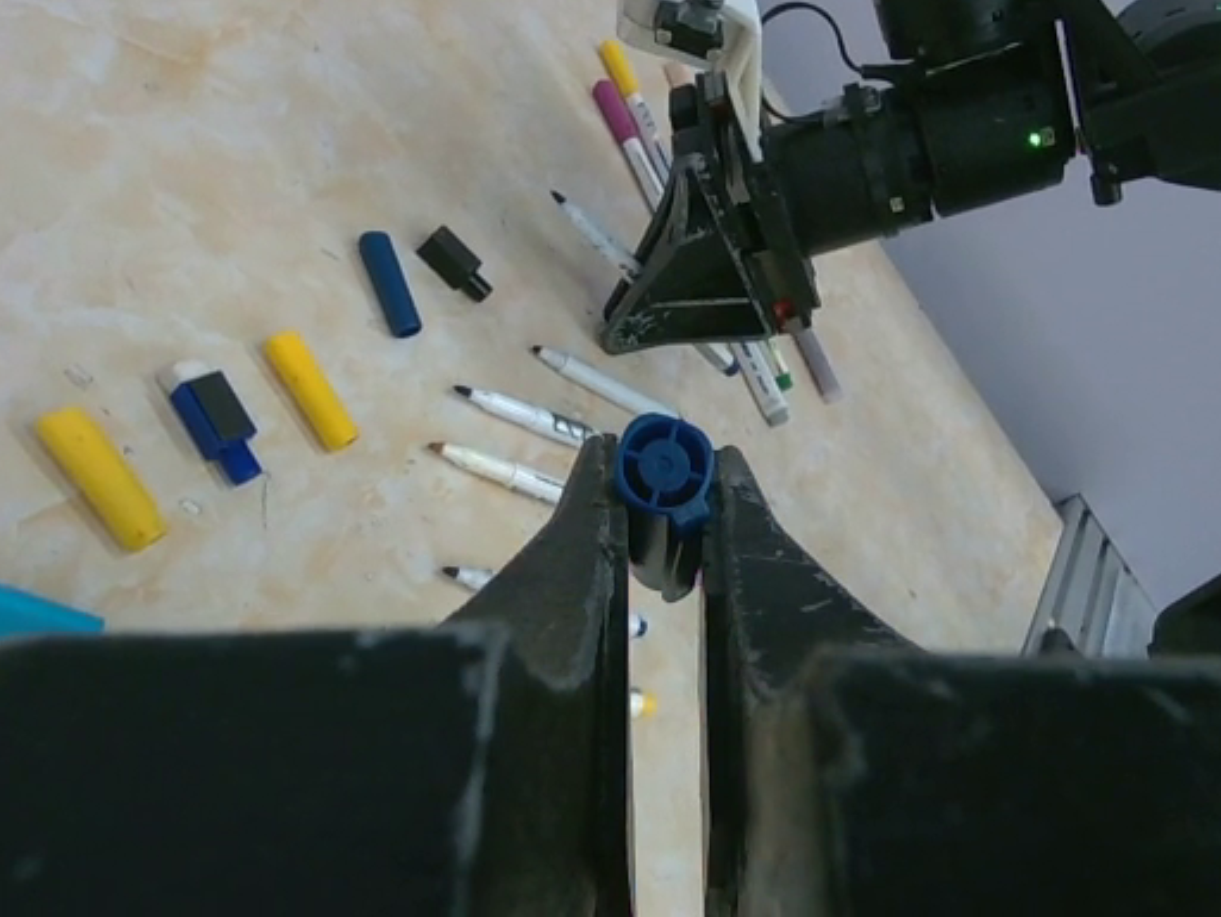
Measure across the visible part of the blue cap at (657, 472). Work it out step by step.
Real size: about 1.3 cm
Edges: (617, 472), (712, 472)
Size in the image = 712 - 617 = 95 px
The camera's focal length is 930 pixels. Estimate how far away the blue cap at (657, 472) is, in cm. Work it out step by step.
Depth = focal length * real size / size in the image = 930 * 1.3 / 95 = 12.7 cm
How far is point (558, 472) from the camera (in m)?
0.376
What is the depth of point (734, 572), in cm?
9.2
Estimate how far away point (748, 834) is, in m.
0.053
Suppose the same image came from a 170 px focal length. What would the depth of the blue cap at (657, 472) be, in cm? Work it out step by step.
Depth = focal length * real size / size in the image = 170 * 1.3 / 95 = 2.3 cm
